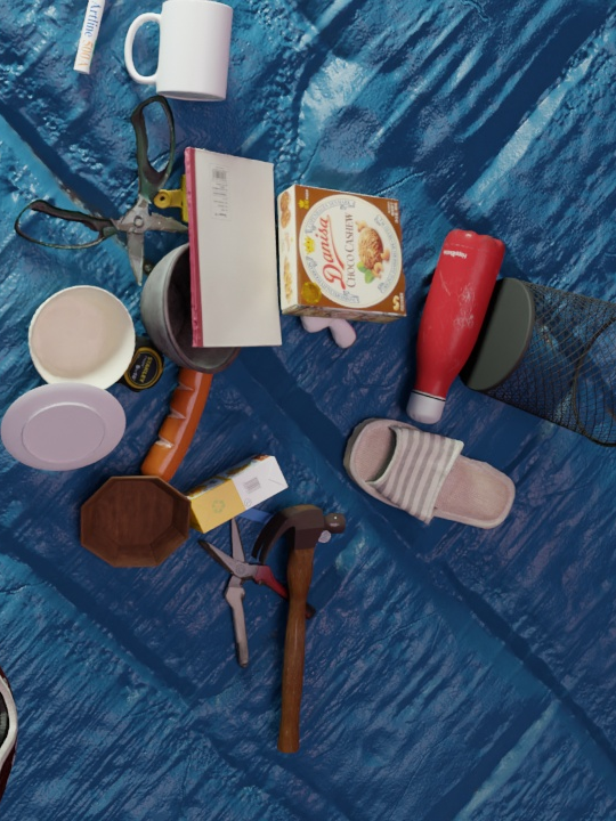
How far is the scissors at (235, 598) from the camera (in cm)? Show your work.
Opposite edges: (203, 539), (245, 666)
Actual span across the line of sight ≈ 16.6 cm
Span in pixels = √((245 - 203)² + (666 - 539)²) = 134 px
Focal length ≈ 1050 px
Distance from the camera = focal length × actual span / span in pixels = 1050 × 16.6 / 134 = 130.1 cm
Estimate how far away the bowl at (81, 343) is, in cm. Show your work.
Opposite edges: (27, 336), (135, 336)
Actual span across the line of sight ≈ 11.5 cm
Span in pixels = 135 - 27 = 108 px
Distance from the camera = focal length × actual span / span in pixels = 1050 × 11.5 / 108 = 111.8 cm
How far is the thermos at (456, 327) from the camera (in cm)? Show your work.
Opposite edges: (478, 233), (420, 422)
Actual span across the line of sight ≈ 24.4 cm
Span in pixels = √((478 - 420)² + (422 - 233)²) = 198 px
Distance from the camera = focal length × actual span / span in pixels = 1050 × 24.4 / 198 = 129.4 cm
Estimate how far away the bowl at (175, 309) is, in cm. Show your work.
Opposite edges: (160, 259), (217, 373)
Actual span across the line of sight ≈ 13.9 cm
Span in pixels = √((217 - 160)² + (373 - 259)²) = 127 px
Distance from the camera = focal length × actual span / span in pixels = 1050 × 13.9 / 127 = 114.9 cm
